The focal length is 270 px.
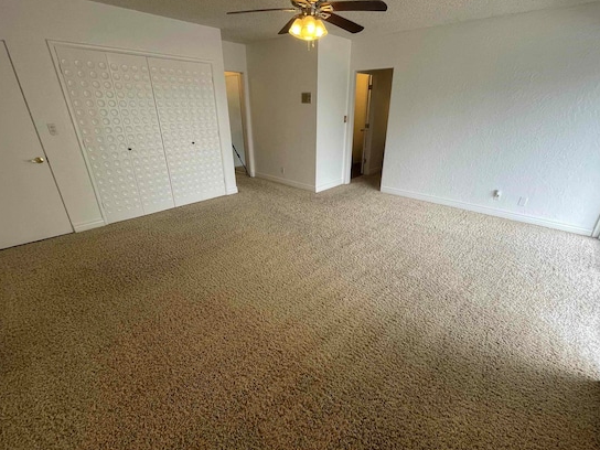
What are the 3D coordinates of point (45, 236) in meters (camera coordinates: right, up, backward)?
(-2.77, -0.14, -3.14)

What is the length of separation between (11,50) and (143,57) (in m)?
1.12

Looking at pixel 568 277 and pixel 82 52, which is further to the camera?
pixel 82 52

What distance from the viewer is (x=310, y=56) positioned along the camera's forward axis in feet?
13.1

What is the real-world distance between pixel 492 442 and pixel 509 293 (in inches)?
52.9

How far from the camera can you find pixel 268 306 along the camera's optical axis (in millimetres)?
2088

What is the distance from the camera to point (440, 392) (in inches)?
56.1

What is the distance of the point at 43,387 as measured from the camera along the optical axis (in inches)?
60.0

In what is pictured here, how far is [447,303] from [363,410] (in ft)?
3.74

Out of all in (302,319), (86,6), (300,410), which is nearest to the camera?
(300,410)

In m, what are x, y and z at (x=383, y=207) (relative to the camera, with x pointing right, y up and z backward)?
(1.24, 0.24, -3.98)

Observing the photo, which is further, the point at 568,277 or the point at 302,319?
the point at 568,277

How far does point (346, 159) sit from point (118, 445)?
184 inches

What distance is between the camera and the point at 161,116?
3.63 metres

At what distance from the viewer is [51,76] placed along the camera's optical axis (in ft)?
9.34

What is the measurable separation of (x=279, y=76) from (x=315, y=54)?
77cm

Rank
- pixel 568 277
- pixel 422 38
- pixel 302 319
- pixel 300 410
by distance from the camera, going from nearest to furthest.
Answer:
1. pixel 300 410
2. pixel 302 319
3. pixel 568 277
4. pixel 422 38

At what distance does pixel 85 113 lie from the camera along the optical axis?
3090 mm

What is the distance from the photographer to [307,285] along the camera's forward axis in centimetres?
232

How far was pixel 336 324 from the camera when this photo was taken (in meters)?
1.90

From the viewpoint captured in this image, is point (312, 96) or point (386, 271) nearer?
point (386, 271)

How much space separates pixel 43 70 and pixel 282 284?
309 cm

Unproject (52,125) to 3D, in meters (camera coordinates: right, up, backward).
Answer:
(-2.51, 1.01, -2.94)
